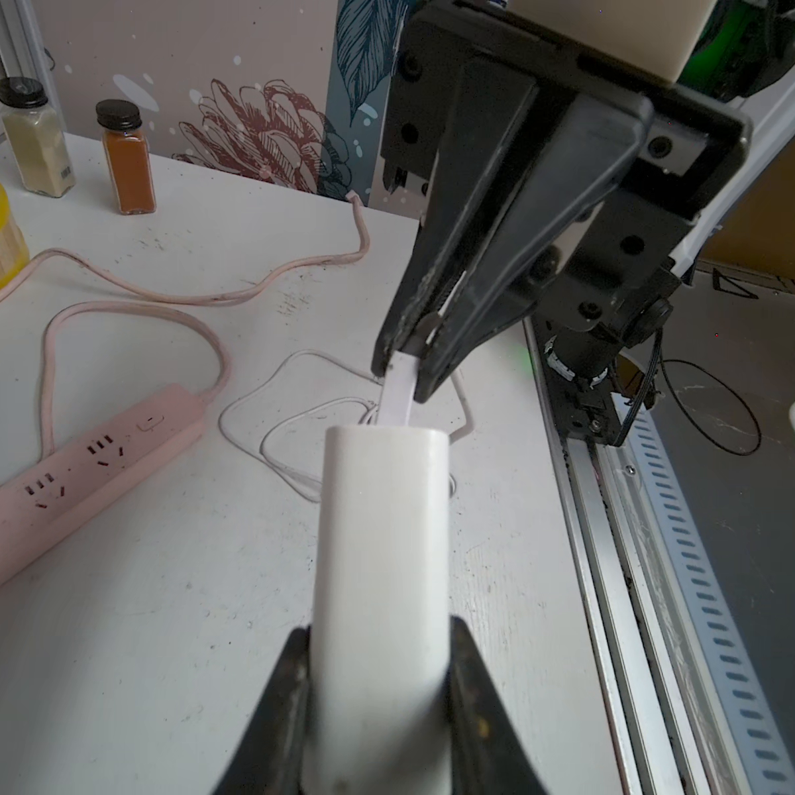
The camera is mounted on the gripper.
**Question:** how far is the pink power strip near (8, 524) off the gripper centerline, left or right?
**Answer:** In the left-right direction, the pink power strip near (8, 524) is displaced from the claw by 8.9 in to the left.

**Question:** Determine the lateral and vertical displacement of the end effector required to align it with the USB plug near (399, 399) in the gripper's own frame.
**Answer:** Aligning the claw with the USB plug near (399, 399) in the end effector's frame takes 0.3 in to the right and 1.5 in up.

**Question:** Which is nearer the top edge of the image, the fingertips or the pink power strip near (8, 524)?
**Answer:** The pink power strip near (8, 524) is closer to the top edge than the fingertips.

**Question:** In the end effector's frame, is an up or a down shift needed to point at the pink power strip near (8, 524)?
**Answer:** For pointing at the pink power strip near (8, 524), the required vertical shift in the end effector's frame is down.

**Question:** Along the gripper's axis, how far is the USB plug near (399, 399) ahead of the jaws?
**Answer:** To be level with the USB plug near (399, 399), the gripper must still advance 1.2 in.

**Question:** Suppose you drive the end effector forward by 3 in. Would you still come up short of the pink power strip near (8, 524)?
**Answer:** yes

